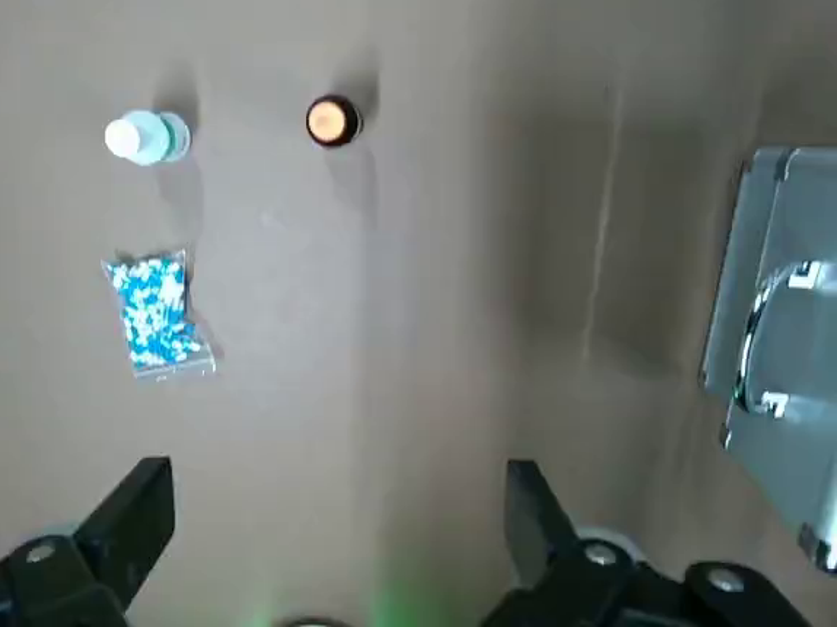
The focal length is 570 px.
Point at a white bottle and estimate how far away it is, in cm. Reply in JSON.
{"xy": [145, 137], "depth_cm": 47.1}
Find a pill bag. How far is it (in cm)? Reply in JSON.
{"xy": [168, 346], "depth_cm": 60.3}
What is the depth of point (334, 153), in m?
0.552
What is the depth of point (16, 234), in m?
0.586
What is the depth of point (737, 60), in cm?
51.3
